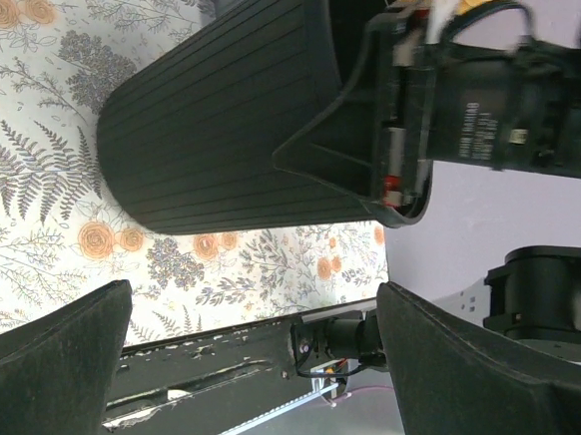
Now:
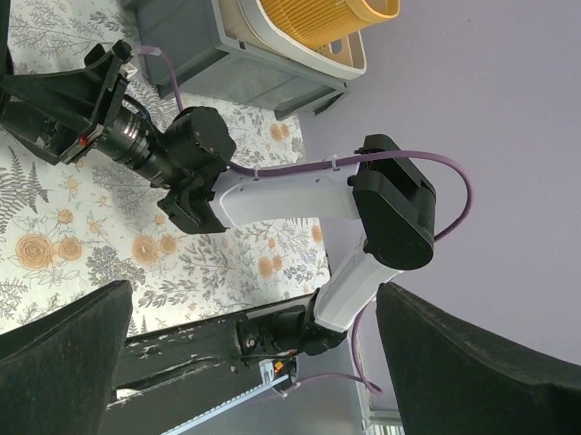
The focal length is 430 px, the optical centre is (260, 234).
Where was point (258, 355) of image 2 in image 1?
[310, 361]
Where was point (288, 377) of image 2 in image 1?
[338, 386]
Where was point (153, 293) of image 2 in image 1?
[211, 290]
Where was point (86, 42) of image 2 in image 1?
[161, 17]
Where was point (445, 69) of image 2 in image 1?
hidden
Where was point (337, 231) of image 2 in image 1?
[400, 232]
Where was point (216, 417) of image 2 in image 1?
[264, 424]
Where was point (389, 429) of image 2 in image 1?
out of view
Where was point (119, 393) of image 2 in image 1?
[170, 394]
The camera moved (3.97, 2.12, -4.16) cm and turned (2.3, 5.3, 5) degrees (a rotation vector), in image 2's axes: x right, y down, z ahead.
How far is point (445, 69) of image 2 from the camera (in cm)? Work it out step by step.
Same point in image 1: hidden, so can't triangulate
Depth by eye ≈ 86.1 cm
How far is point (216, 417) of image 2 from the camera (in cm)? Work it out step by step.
Same point in image 1: (264, 424)
Lens distortion: small
Corrected for the turn = (264, 424) rotated by (-2.3, -5.3, -5) degrees = (242, 446)
Parallax in y = 446 - 417 = 29 px
Pixels from centre = 446 - 234 = 212 px
Depth = (focal length · move down - pixels from centre · move ahead) / parallax = (430 · 2.12 - 212 · (-4.16)) / 29 = (911.6 - (-881.92)) / 29 = 1793.52 / 29 = 61.8 cm
